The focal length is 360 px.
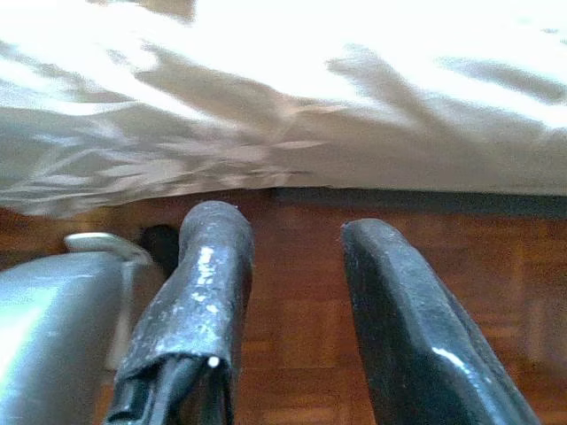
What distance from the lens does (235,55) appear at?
22.9 cm

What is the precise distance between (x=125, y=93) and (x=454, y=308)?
245mm

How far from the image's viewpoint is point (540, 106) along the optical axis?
0.275 meters

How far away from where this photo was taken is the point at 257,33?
8.86 inches

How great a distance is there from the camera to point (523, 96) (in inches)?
10.63

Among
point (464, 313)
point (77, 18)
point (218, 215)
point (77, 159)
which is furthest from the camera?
point (77, 159)

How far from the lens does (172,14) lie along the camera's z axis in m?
0.214

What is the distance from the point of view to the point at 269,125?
0.280 metres

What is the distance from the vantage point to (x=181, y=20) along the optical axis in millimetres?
216

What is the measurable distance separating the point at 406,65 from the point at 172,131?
0.182 meters

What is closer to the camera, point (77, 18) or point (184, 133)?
point (77, 18)

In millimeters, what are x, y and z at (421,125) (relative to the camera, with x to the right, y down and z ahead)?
(113, -69, 289)

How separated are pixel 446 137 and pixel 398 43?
0.334ft

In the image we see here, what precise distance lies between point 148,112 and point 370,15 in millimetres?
168

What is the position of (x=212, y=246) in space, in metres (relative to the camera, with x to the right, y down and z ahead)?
(-0.014, 0.007, 0.069)

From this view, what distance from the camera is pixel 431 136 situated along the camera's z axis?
0.303 m
